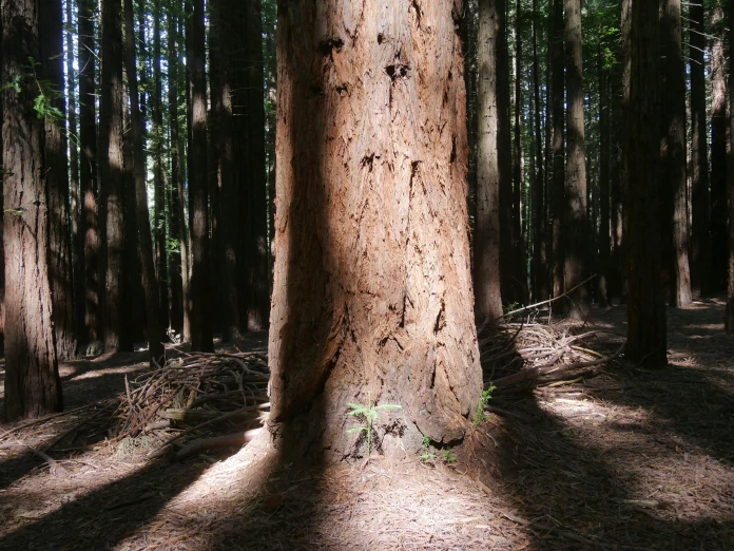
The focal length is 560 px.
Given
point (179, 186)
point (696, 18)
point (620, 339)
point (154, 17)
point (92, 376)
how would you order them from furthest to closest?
point (154, 17)
point (179, 186)
point (696, 18)
point (92, 376)
point (620, 339)

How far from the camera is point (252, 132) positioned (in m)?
16.8

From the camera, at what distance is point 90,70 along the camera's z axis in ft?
60.6

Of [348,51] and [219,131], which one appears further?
[219,131]

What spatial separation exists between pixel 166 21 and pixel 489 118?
2072 cm

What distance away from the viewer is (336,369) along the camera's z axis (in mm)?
3331

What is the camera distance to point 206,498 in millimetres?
3188

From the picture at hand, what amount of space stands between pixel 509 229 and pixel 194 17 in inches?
342

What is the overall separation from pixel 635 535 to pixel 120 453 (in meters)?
3.77

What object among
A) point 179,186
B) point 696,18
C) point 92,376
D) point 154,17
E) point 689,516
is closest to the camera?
point 689,516

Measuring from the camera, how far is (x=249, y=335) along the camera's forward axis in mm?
15265

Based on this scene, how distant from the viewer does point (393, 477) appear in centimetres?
313

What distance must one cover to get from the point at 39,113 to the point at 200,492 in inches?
201

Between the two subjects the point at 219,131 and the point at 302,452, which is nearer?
the point at 302,452

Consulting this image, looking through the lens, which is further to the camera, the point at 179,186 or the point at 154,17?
the point at 154,17

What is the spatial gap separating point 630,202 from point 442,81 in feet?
13.1

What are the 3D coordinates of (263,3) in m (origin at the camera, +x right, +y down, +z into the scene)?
(-4.53, -11.82, 24.12)

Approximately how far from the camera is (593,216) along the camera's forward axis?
31.9 m

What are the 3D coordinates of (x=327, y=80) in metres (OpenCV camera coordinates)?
(-0.24, -1.16, 3.32)

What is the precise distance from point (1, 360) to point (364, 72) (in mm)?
14214

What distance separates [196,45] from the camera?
10615 mm

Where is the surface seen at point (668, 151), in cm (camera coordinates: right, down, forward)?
(670, -276, 1255)

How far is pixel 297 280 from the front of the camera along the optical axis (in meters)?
3.45
